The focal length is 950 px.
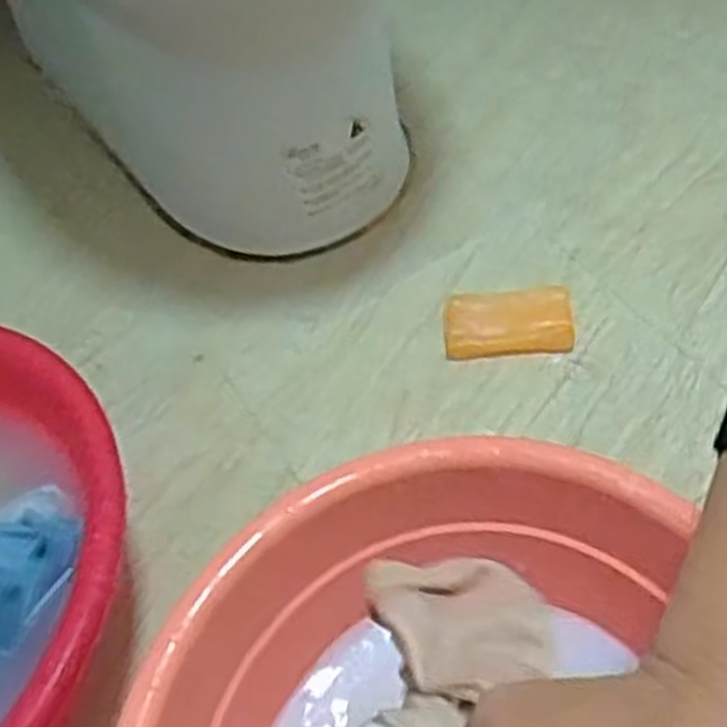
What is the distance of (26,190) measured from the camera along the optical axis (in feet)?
2.981

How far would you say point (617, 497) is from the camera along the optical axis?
1.776 feet

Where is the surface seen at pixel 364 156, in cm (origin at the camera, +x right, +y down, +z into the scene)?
(0.1, -17.6, 79.6)

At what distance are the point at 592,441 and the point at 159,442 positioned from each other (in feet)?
1.050

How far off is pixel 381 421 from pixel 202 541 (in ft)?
0.494

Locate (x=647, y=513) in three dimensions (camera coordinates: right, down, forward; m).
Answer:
(0.158, 0.082, 0.536)

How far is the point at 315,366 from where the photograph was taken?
76.1 centimetres

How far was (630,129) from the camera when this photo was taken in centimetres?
88.9

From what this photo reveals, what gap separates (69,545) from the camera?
0.597m

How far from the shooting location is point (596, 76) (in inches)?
36.85

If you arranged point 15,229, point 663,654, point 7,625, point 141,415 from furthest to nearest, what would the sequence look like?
point 15,229
point 141,415
point 7,625
point 663,654

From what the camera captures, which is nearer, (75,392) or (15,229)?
(75,392)

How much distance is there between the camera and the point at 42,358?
637 mm

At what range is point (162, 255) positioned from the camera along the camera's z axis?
850 mm

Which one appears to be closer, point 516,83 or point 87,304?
point 87,304

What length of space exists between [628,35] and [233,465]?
24.25 inches

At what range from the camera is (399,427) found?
717 millimetres

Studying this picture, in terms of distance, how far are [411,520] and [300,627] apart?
0.282 feet

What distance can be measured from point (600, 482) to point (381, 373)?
0.797 ft

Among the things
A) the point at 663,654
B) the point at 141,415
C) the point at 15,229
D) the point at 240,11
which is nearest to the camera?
the point at 663,654

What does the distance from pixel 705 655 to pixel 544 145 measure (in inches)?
26.25

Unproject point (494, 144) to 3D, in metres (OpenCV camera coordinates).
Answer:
(0.126, -0.210, 0.890)

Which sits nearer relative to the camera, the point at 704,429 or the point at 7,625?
the point at 7,625
